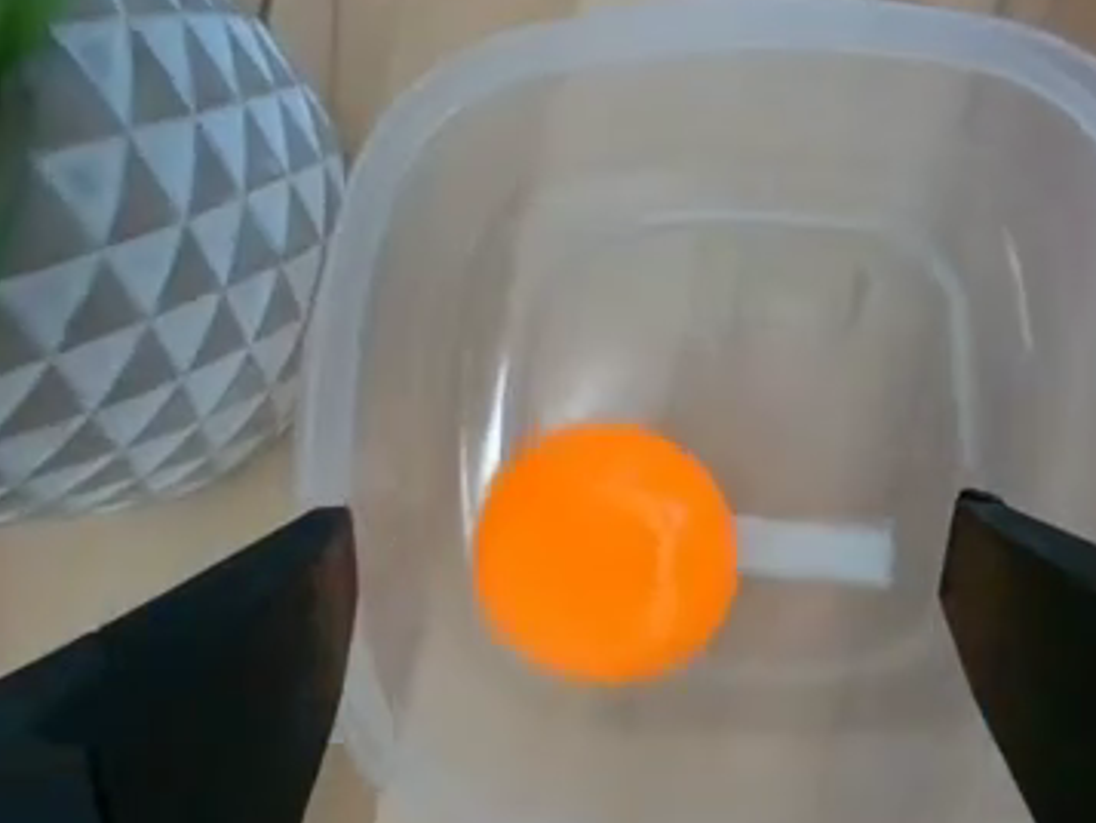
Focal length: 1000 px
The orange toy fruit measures 50 mm across.
